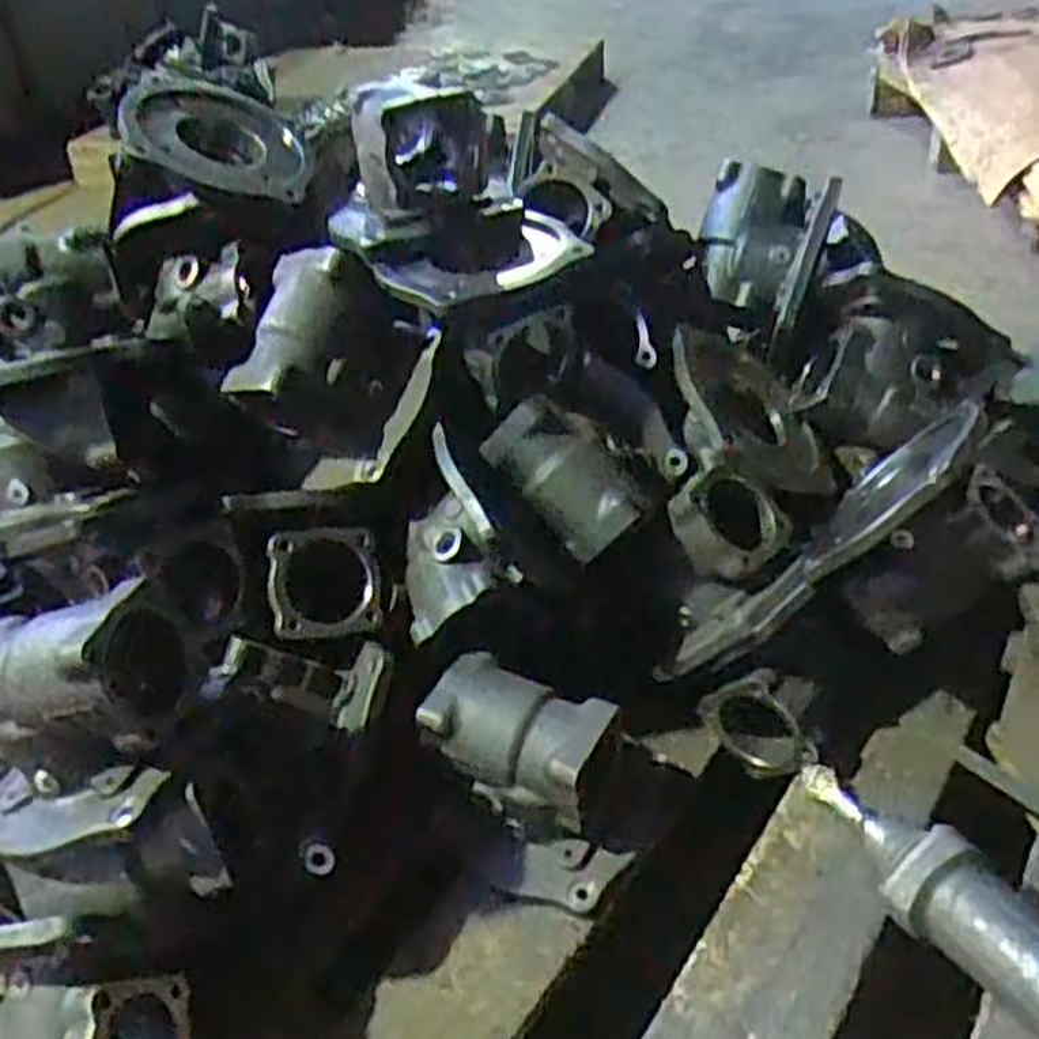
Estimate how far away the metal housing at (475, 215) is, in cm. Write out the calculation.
Opposite edges: (365, 91), (520, 291)
Actual size ≈ 21.0 cm
Apparent size = √((520 − 365)² + (291 − 91)²) = 253 px
Focal length ≈ 980 px
Depth = focal length × actual size ÷ apparent size = 980 × 21.0 ÷ 253 = 81.3 cm
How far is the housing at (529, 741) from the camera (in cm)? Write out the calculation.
Opposite edges: (422, 701), (586, 766)
Actual size ≈ 12.5 cm
Apparent size = √((586 − 422)² + (766 − 701)²) = 176 px
Depth = focal length × actual size ÷ apparent size = 980 × 12.5 ÷ 176 = 69.6 cm
